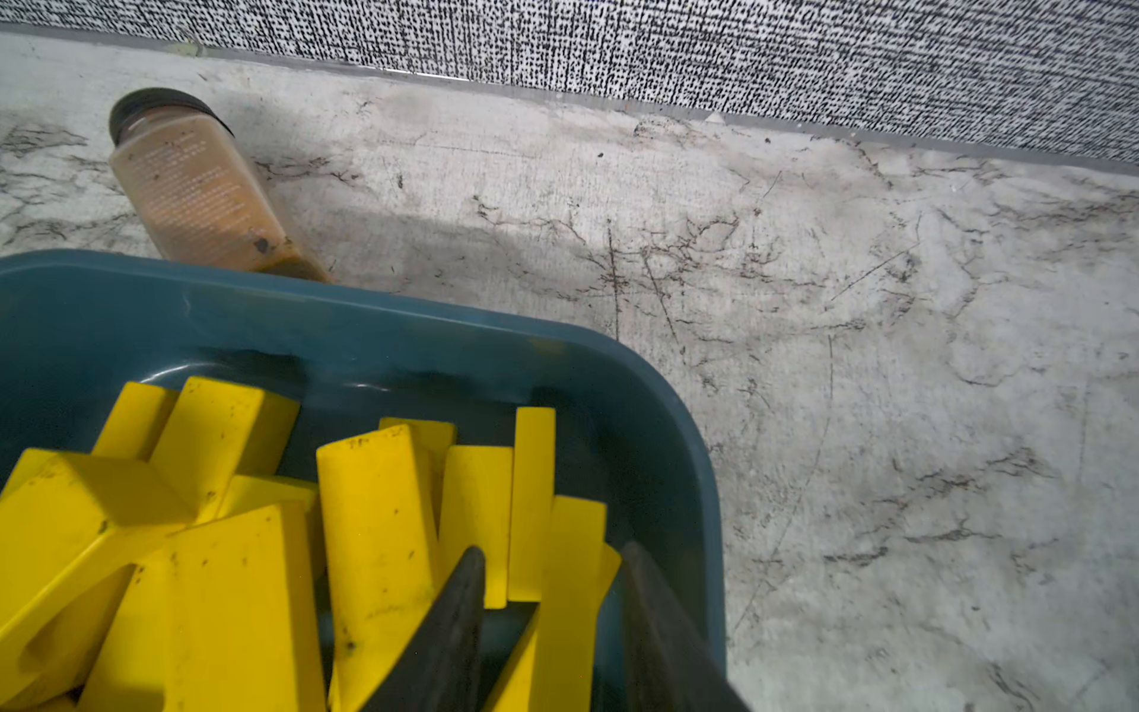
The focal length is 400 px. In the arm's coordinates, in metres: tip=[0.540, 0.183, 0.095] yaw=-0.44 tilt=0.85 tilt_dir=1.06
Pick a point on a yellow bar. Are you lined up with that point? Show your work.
Yellow bar: at (531, 502)
Where the gripper would land if lowered vertically: (546, 557)
Gap right in the picture ≈ -0.005 m
Gap up in the picture ≈ 0.016 m
Picture right, in the arm's axes = (cos(yaw), sin(yaw)) = (cos(-0.44), sin(-0.44)) = (0.905, -0.426)
Picture up, in the arm's axes = (-sin(yaw), cos(yaw)) = (0.426, 0.905)
Move = gap right × picture right + gap up × picture up = -0.005 × (0.905, -0.426) + 0.016 × (0.426, 0.905) = (0.002, 0.017) m
Goal = tip + move = (0.540, 0.183) + (0.002, 0.017) = (0.542, 0.200) m
Distance to move = √(0.002² + 0.017²) = 0.017 m
Lined up (within 0.02 m)? 0.017 < 0.02, so yes
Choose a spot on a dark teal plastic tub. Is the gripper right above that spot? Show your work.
Dark teal plastic tub: at (104, 320)
Where the gripper would land if lowered vertically: (546, 557)
Gap right in the picture ≈ -0.156 m
Gap up in the picture ≈ 0.069 m
Picture right, in the arm's axes = (cos(yaw), sin(yaw)) = (cos(-0.44), sin(-0.44)) = (0.905, -0.426)
Picture up, in the arm's axes = (-sin(yaw), cos(yaw)) = (0.426, 0.905)
Move = gap right × picture right + gap up × picture up = -0.156 × (0.905, -0.426) + 0.069 × (0.426, 0.905) = (-0.112, 0.129) m
Goal = tip + move = (0.540, 0.183) + (-0.112, 0.129) = (0.428, 0.312) m
Distance to move = √((-0.112)² + 0.129²) = 0.171 m
Lined up (within 0.02 m)? 0.171 ≥ 0.02, so no
